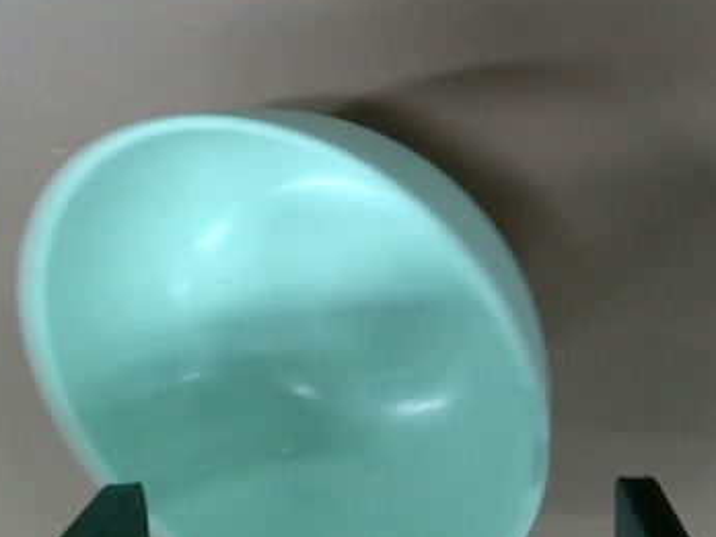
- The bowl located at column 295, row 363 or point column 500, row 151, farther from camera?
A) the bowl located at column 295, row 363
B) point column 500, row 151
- A)
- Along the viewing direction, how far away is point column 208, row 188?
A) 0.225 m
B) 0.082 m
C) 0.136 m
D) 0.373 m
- A)
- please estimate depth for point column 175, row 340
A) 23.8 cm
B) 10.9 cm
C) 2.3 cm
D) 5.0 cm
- A)
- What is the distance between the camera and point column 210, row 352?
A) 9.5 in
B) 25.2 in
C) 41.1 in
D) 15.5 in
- A)
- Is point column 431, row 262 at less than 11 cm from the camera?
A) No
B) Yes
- A)
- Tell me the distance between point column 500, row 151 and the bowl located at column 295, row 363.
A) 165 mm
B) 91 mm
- B)
